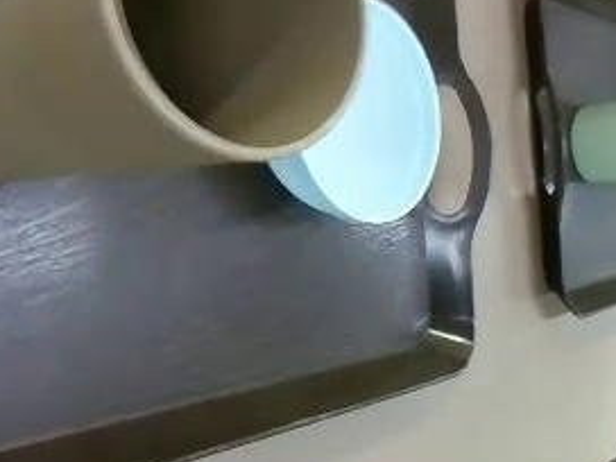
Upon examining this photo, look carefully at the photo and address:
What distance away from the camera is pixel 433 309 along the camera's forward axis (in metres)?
0.519

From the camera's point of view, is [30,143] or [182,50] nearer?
[30,143]

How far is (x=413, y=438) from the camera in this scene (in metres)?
0.508

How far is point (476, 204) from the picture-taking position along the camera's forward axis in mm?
517

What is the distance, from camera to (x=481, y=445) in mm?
565

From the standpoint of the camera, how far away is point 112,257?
1.164 feet

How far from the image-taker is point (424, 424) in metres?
0.516

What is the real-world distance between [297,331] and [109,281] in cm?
12.0

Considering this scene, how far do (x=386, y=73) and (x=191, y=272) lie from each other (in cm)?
14.0

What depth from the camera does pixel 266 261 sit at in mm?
422

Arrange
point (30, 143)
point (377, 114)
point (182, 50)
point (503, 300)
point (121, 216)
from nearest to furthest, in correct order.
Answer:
1. point (30, 143)
2. point (182, 50)
3. point (121, 216)
4. point (377, 114)
5. point (503, 300)

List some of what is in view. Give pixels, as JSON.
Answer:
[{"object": "tan cup", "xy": [143, 7]}]

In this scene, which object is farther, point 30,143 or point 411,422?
point 411,422

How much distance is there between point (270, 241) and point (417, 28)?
0.188m

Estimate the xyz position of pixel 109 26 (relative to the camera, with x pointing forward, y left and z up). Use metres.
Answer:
(0.172, 0.043, 0.045)

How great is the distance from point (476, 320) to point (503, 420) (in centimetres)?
8.6

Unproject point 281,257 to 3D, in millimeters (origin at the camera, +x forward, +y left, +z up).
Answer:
(429, 14, -13)

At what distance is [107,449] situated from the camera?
1.096 ft
